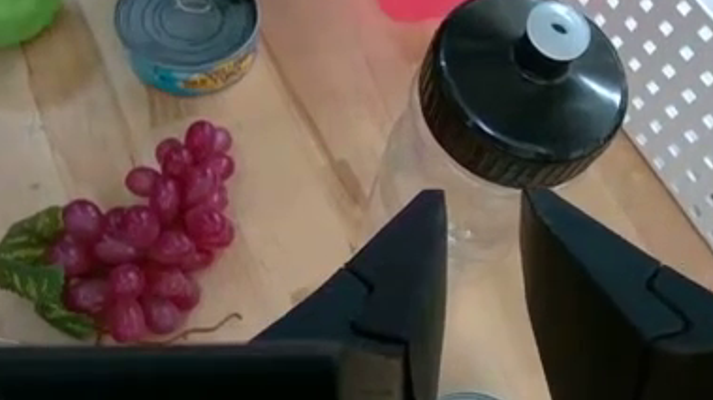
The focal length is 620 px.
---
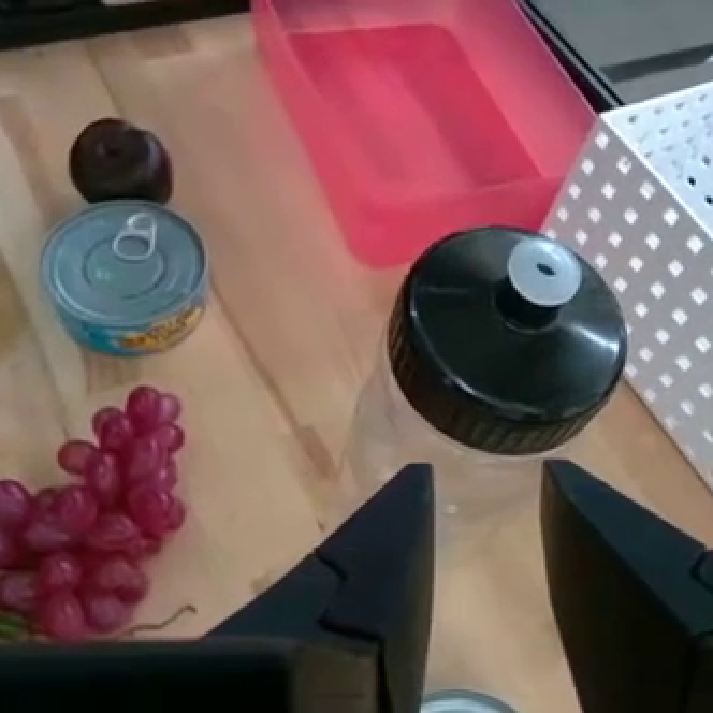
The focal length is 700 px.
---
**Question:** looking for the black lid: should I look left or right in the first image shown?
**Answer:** Right.

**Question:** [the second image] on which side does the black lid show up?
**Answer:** Right.

